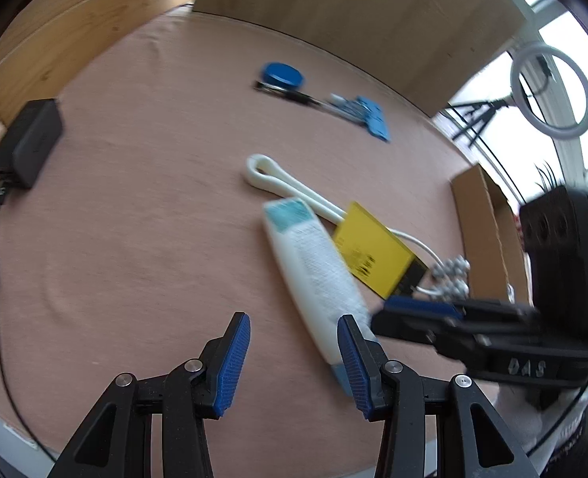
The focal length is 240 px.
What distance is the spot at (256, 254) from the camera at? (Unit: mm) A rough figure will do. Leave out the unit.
171
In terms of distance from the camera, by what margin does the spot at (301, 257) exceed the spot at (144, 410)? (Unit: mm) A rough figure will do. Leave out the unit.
98
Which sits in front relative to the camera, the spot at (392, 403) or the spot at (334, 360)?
spot at (392, 403)
